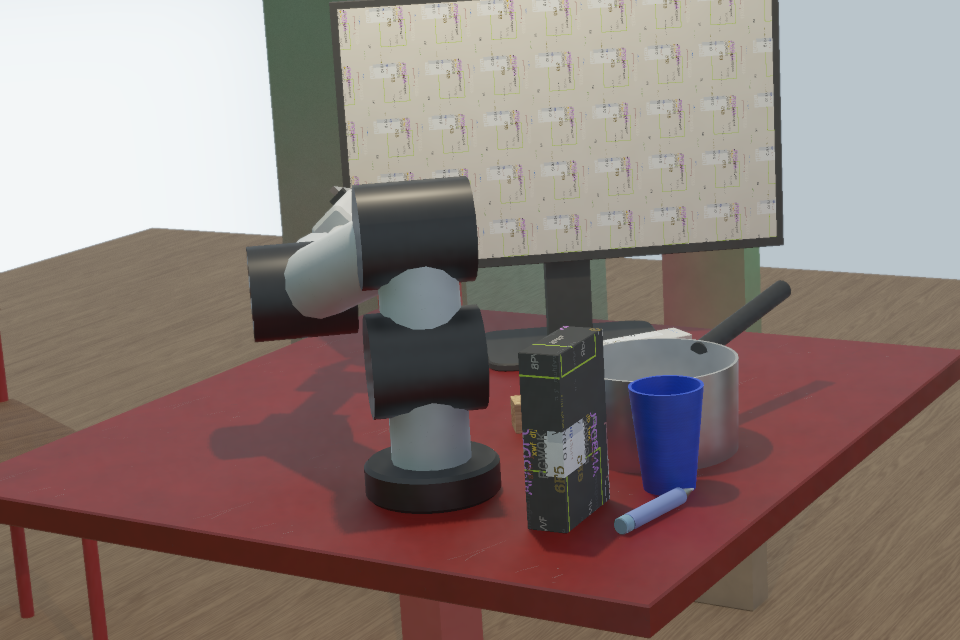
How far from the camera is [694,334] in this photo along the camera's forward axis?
242.5 centimetres

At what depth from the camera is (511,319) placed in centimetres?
255.9

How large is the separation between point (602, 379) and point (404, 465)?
21.1cm

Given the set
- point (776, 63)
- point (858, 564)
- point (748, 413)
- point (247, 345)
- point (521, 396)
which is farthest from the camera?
point (247, 345)

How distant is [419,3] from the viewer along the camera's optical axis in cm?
227.3

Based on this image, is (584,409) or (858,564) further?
(858,564)

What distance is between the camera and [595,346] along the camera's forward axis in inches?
70.27

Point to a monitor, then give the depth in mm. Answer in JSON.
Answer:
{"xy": [571, 129], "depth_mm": 2322}

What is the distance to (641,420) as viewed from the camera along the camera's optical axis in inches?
71.82

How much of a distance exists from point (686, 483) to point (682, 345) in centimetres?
23.4

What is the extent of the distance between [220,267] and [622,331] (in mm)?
4955

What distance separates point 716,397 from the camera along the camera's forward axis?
74.93 inches

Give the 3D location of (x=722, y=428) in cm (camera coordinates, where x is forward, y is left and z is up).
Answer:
(191.8, -24.2, -10.8)

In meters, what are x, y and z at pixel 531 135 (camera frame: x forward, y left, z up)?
(2.320, -0.062, 0.222)

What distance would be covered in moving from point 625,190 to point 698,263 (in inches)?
51.27

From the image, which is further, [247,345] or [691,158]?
[247,345]

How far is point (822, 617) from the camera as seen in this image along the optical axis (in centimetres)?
369.9

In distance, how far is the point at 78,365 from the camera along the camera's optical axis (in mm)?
5923

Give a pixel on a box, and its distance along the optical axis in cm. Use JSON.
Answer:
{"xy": [564, 428], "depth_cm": 173.3}
